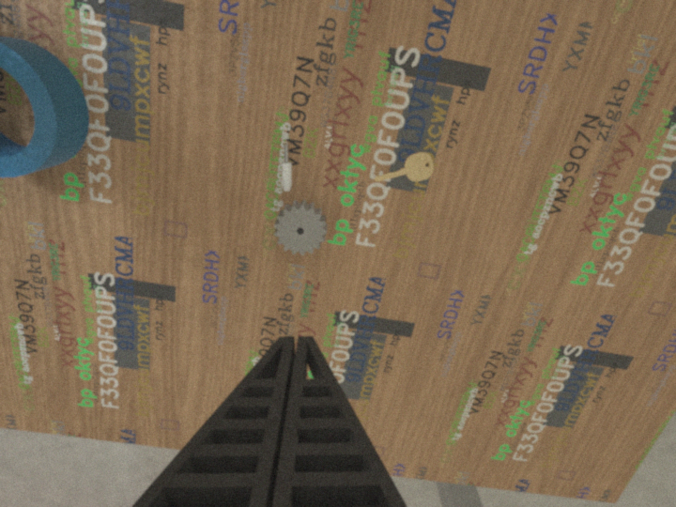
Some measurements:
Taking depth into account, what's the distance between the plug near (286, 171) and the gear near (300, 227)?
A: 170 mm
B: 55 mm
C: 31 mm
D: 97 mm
B
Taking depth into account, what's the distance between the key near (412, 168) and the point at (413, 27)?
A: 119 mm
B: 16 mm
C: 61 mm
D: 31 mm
A
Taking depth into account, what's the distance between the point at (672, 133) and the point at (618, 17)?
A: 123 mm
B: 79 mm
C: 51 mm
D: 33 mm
A
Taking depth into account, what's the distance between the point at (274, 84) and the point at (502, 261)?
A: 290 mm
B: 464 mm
A
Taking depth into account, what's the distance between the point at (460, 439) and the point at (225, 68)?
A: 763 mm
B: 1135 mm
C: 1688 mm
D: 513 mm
D
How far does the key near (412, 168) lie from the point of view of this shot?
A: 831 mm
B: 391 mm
B
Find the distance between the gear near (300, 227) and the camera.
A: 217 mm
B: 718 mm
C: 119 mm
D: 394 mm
D
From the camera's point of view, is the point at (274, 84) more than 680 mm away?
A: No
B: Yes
A
